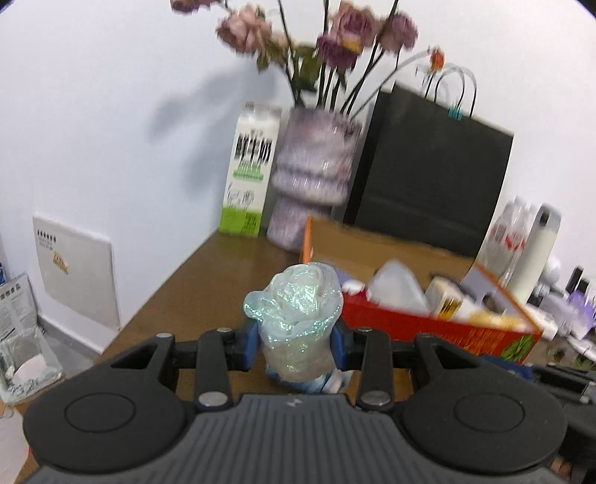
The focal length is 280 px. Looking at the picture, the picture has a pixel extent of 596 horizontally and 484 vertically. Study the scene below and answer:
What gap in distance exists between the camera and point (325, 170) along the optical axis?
417 mm

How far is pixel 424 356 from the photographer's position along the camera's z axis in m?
0.080

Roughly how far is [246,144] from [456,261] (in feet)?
1.395

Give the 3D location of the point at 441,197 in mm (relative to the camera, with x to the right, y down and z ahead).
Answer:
(253, -90, 433)

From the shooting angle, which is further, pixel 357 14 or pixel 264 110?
pixel 264 110

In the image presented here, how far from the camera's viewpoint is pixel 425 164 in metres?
0.419

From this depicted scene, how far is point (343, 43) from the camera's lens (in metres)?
0.275

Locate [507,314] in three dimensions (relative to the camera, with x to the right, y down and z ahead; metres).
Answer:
(0.322, 0.099, 0.326)

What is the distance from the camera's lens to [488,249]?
0.542m

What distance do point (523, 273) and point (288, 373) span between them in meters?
0.566

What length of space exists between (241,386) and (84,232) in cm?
74.7

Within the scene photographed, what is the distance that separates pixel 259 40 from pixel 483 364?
0.383m

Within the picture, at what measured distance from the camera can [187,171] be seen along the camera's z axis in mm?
567

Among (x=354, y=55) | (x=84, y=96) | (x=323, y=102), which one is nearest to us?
(x=354, y=55)

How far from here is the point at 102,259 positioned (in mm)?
668

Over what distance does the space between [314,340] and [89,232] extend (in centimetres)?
81.0

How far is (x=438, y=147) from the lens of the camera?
0.409m

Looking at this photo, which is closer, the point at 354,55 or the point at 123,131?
the point at 354,55

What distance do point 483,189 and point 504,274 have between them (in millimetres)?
208

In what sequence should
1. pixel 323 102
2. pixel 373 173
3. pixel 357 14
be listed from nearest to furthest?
pixel 357 14, pixel 323 102, pixel 373 173

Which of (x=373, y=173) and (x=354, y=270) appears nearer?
(x=373, y=173)

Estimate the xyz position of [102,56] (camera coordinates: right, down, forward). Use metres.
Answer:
(-0.504, -0.504, 0.461)

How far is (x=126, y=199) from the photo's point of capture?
1.984ft
